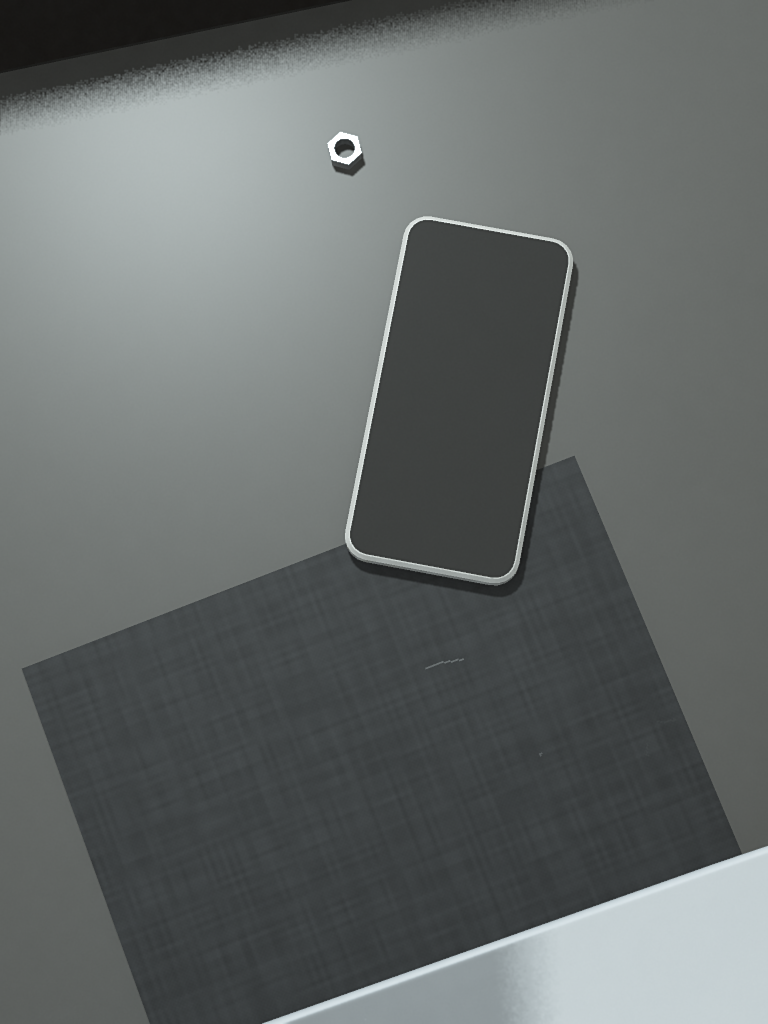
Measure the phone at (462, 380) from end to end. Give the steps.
Physical span ≈ 14.8 cm
Edge pixels: (427, 573), (490, 227)
Apparent span = √((490 − 427)² + (573 − 227)²) = 352 px
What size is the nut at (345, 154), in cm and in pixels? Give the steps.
Physical span ≈ 1.6 cm
Edge pixels: (340, 132), (349, 169)
Apparent span = √((349 − 340)² + (169 − 132)²) = 38 px
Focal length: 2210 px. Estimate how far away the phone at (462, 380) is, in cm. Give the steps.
Distance = focal length × physical span ÷ apparent span = 2210 × 14.8 ÷ 352 = 92.9 cm
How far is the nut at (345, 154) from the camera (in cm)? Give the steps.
Distance = focal length × physical span ÷ apparent span = 2210 × 1.6 ÷ 38 = 93.1 cm
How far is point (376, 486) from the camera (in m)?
0.895
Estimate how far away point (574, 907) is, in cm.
86.9
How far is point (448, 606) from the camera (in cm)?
89.3
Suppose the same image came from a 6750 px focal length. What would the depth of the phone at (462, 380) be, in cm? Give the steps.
Distance = focal length × physical span ÷ apparent span = 6750 × 14.8 ÷ 352 = 283.8 cm
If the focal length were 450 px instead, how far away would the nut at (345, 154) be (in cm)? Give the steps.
Distance = focal length × physical span ÷ apparent span = 450 × 1.6 ÷ 38 = 18.9 cm
